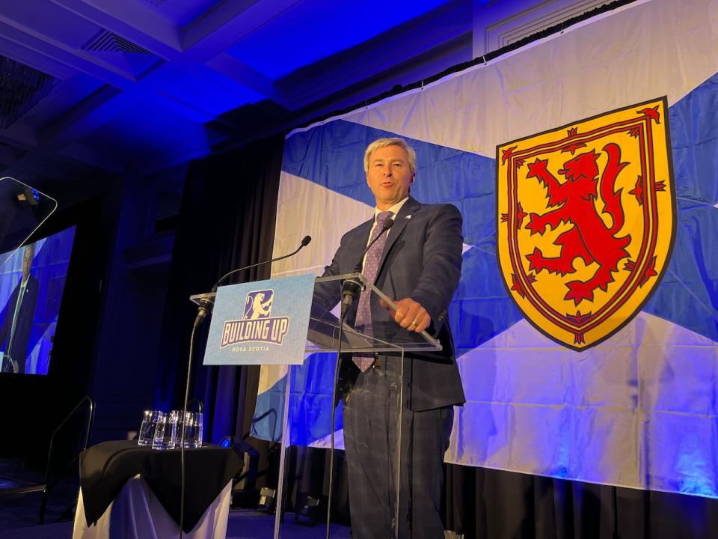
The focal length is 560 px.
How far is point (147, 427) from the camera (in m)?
2.439
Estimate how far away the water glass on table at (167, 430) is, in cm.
240.2
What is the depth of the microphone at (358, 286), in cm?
144.9
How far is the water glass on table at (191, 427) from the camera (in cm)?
248.6
